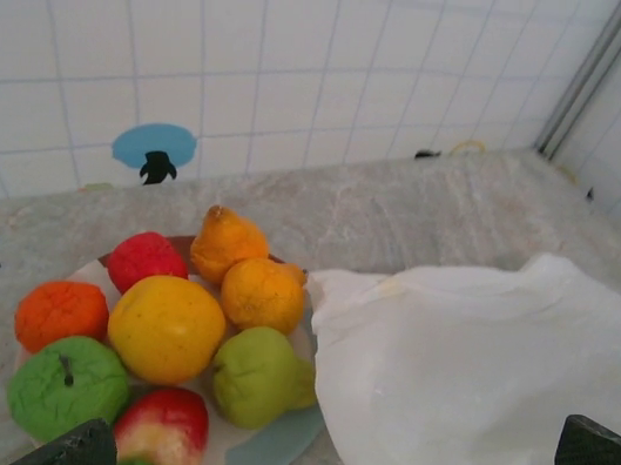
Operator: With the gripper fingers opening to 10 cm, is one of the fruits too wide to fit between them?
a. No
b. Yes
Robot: a.
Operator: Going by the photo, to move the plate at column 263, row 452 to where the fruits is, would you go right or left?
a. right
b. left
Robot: b.
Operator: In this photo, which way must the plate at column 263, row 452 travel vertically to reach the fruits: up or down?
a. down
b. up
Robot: b.
